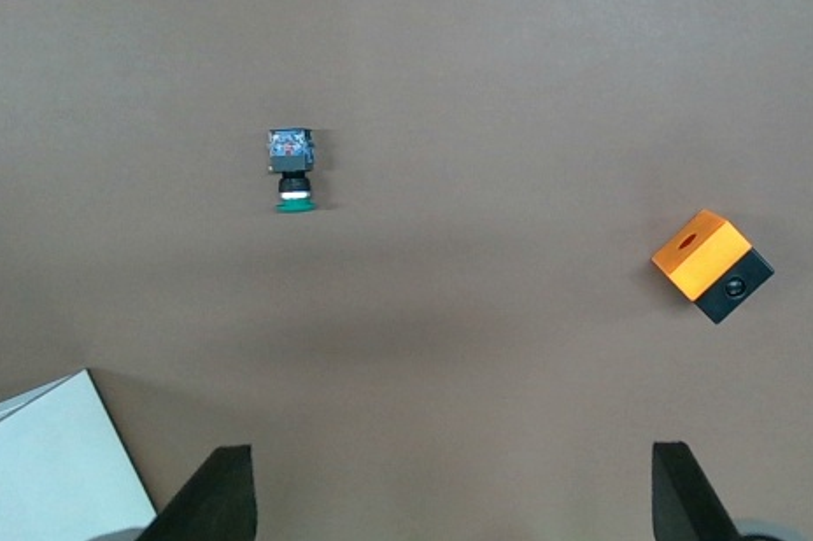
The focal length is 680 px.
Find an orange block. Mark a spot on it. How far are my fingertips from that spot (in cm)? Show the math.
Where the fingertips would meet: pixel (453, 456), depth ≈ 16.4 cm
Orange block: pixel (706, 245), depth ≈ 59.6 cm
Ahead = object depth − fingertip depth = 59.6 − 16.4 = 43.2 cm
Right of the fingertips ≈ 19.4 cm
Down from the fingertips ≈ -2.8 cm
Straight-line distance = √(ahead² + right² + down²) = √(43.2² + 19.4² + (-2.8)²) = 47.4 cm
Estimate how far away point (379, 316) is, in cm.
68.5
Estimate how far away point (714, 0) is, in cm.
63.5
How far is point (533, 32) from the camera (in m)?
0.641
